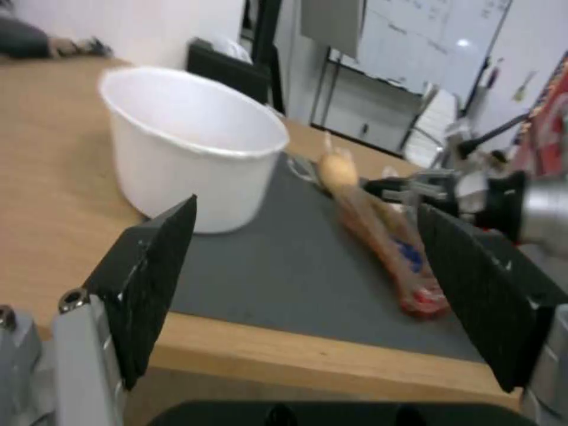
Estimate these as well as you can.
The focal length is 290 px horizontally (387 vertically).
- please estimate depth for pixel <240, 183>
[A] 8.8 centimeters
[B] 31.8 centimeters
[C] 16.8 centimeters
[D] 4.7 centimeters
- B
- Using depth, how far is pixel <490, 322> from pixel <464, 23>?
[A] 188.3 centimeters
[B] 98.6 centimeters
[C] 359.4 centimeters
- C
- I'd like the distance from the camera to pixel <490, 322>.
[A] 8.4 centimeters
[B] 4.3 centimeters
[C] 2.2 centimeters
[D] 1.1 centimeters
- A
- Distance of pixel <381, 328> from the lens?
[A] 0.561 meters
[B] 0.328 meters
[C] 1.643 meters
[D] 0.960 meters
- B
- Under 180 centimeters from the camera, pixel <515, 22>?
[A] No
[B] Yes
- A
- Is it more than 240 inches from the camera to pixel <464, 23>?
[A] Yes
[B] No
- B
